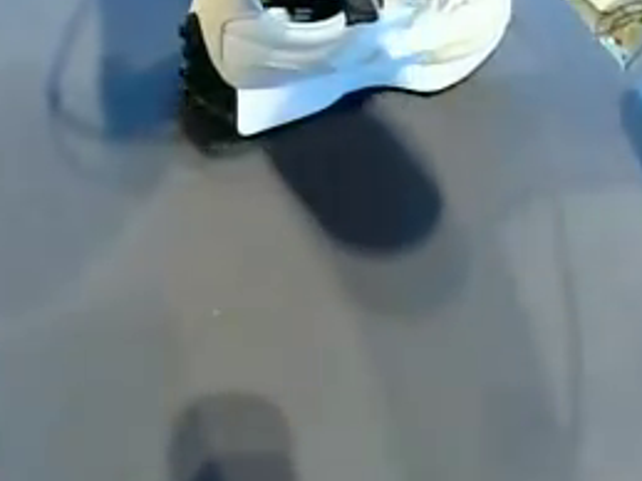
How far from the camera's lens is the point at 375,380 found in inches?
11.77

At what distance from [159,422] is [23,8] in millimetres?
411

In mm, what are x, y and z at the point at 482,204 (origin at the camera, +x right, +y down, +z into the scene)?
(115, -29, 367)

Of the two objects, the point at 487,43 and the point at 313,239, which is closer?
the point at 313,239

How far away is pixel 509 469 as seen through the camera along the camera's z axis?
0.939 feet

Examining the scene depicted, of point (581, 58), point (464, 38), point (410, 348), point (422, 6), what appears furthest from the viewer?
point (581, 58)

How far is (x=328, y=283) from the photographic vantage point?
1.057ft

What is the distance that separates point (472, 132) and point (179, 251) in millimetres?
239

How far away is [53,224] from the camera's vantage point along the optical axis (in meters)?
0.315

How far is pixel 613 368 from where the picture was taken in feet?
1.076

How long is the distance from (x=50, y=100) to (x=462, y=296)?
0.334 metres

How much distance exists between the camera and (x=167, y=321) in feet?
0.975

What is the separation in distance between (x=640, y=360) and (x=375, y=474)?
0.738 ft

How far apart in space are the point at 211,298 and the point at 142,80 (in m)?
0.190

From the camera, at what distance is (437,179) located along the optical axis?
14.58 inches

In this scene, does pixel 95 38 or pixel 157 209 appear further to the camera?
pixel 95 38

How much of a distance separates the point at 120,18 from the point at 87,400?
326mm

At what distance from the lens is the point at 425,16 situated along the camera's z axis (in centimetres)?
35.0

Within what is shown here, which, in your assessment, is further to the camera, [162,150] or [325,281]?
[162,150]

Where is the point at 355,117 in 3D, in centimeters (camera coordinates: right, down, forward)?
(2.6, -9.2, 38.5)

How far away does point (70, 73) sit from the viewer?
377 millimetres

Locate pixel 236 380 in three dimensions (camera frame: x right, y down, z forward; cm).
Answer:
(-4.8, 7.9, 28.7)

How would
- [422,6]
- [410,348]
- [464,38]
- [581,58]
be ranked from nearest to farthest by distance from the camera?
[410,348], [422,6], [464,38], [581,58]
